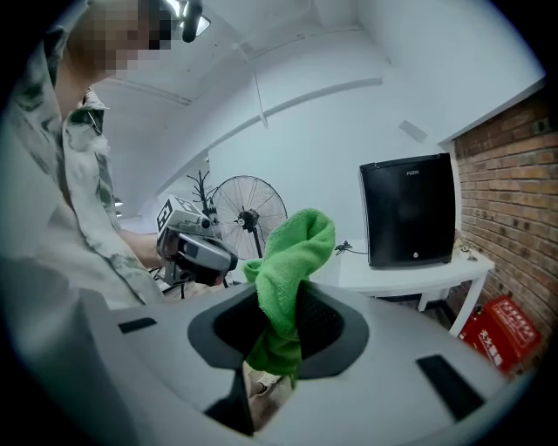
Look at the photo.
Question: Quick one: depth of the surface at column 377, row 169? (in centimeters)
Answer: Its depth is about 44.0 cm.

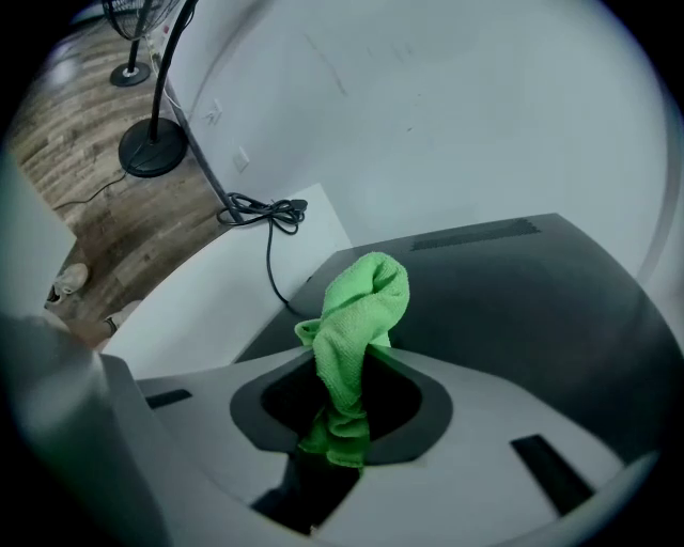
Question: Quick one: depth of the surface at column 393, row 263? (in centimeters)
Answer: Its depth is about 11.0 cm.

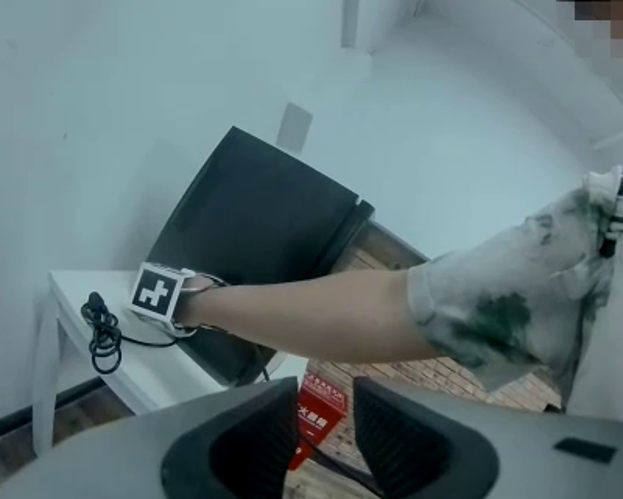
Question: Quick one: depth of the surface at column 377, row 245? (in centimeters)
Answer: Its depth is about 129.9 cm.

